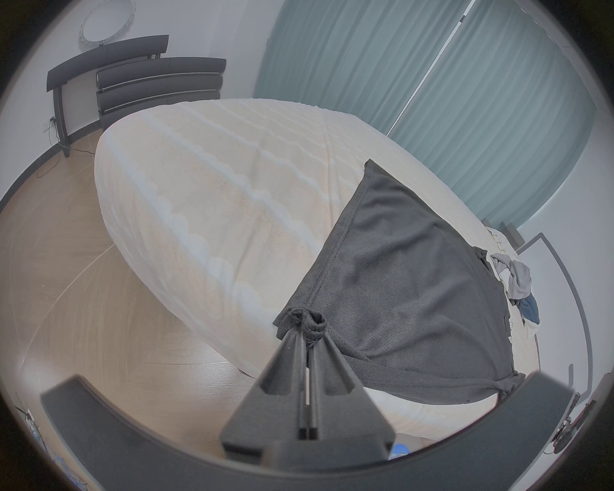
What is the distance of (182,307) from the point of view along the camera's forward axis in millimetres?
137

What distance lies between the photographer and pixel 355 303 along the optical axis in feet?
0.40

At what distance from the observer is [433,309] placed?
14.4 centimetres

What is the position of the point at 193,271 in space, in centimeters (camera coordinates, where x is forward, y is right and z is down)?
(11.0, -8.4, 1.9)

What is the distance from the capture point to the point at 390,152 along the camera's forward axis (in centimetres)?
60.6

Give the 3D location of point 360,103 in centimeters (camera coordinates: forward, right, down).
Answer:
(118.4, 49.7, -130.1)

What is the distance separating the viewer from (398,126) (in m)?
1.15

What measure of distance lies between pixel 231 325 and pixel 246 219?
8.6 cm

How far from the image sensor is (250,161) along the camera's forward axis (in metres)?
0.19

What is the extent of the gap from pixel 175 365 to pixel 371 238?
55.5 cm

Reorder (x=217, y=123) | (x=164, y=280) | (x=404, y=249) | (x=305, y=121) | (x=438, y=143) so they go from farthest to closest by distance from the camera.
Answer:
(x=438, y=143)
(x=305, y=121)
(x=217, y=123)
(x=404, y=249)
(x=164, y=280)

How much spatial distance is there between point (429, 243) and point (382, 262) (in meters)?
0.14

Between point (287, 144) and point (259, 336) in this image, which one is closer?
point (259, 336)

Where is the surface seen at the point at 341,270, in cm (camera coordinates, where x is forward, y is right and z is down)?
(13.2, 2.8, 2.0)

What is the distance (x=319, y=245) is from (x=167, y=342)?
0.52 m

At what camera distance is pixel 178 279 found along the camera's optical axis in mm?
115

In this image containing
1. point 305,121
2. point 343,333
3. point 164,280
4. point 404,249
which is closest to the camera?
point 343,333

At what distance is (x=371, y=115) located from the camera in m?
1.21

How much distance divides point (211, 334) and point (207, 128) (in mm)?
284

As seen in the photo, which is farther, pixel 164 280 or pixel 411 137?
pixel 411 137

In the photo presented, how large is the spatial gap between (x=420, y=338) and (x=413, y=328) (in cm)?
1.3

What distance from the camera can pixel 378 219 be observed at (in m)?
0.20

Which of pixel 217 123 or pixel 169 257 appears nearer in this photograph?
pixel 169 257
